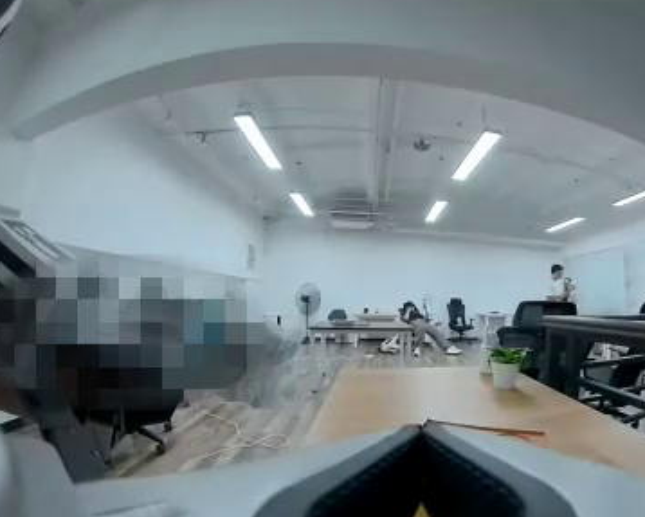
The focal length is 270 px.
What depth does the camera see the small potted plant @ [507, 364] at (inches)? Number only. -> 29.3
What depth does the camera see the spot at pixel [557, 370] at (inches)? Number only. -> 31.2
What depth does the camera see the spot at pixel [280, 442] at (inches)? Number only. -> 76.2
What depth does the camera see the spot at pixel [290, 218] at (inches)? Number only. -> 263.7
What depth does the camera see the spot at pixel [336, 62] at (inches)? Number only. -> 48.0
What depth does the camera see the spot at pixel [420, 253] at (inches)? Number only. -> 232.3
